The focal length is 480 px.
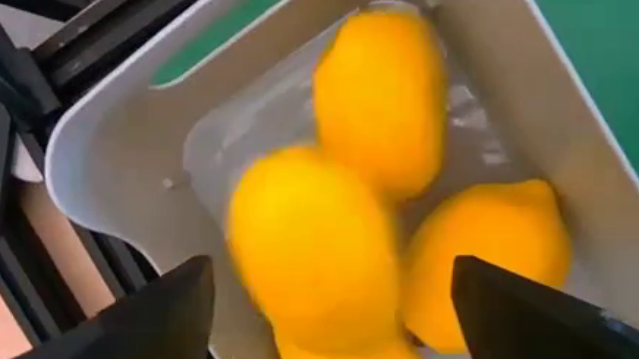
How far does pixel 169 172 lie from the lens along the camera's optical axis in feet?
0.65

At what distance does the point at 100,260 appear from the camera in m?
0.21

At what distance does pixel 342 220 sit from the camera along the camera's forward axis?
147 mm

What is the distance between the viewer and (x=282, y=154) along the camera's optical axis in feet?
0.51

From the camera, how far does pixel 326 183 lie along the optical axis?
0.15m

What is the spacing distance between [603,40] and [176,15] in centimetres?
16.8

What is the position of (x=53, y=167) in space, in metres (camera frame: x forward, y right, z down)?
(0.133, -0.077, -0.003)

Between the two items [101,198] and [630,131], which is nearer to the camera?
[101,198]

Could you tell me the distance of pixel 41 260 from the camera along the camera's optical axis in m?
0.23

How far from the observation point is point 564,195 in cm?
17.4

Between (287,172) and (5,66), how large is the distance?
0.432 feet

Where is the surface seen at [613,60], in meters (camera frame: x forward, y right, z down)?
(0.188, 0.111, -0.045)

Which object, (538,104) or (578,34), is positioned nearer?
(538,104)

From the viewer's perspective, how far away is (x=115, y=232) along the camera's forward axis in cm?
15.1

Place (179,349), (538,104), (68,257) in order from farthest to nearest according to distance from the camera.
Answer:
(68,257)
(538,104)
(179,349)

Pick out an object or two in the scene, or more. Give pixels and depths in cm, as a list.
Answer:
- bin (582, 154): 13.5 cm

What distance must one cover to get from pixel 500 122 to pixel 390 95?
0.06 m

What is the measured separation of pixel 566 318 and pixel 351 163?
0.09m
